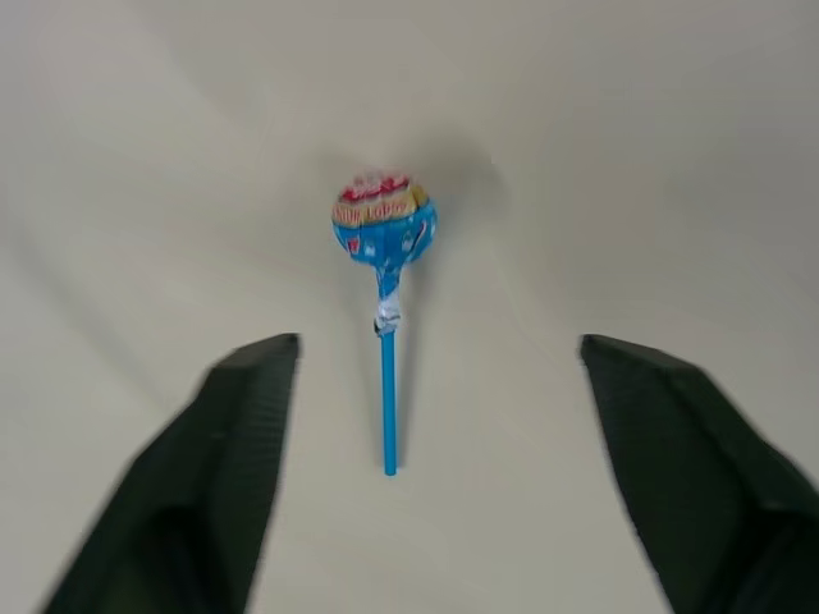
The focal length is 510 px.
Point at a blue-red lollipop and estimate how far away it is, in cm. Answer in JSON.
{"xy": [385, 224], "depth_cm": 13.1}
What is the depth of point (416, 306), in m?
0.145
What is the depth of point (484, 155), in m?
0.134
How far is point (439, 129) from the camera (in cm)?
13.4
